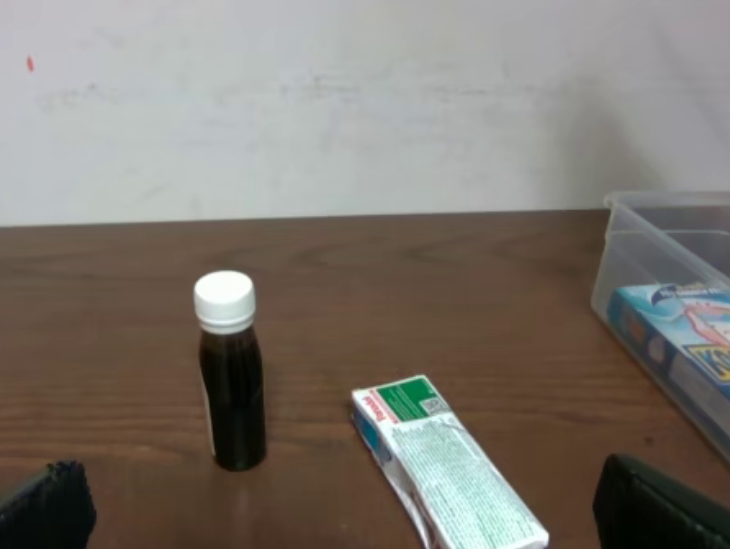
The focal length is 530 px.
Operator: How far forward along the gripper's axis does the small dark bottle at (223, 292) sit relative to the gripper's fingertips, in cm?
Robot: 16.1 centimeters
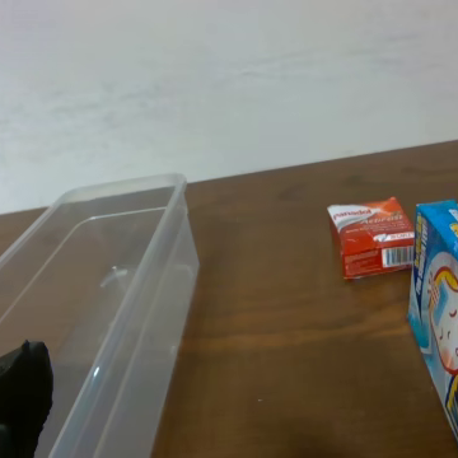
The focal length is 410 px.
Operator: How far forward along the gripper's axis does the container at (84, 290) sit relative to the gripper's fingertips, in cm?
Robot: 26.6 centimeters
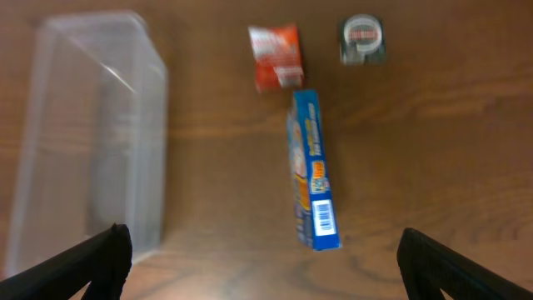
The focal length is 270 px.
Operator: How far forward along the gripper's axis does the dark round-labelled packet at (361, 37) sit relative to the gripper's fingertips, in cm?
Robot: 35.4 centimeters
